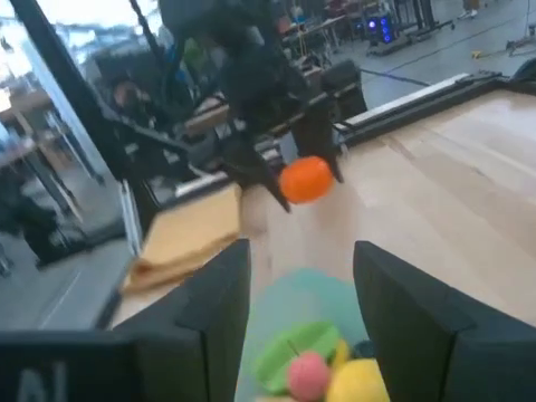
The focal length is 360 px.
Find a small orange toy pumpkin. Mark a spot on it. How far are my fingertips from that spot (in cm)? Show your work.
Where the fingertips would meet: pixel (307, 259), depth ≈ 10.9 cm
Small orange toy pumpkin: pixel (307, 176), depth ≈ 33.8 cm
Ahead = object depth − fingertip depth = 33.8 − 10.9 = 22.9 cm
Right of the fingertips ≈ 2.2 cm
Down from the fingertips ≈ -3.8 cm
Total distance = √(ahead² + right² + down²) = √(22.9² + 2.2² + (-3.8)²) = 23.3 cm
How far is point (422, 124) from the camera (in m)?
0.666
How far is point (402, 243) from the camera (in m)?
0.392
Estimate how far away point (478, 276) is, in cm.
31.7
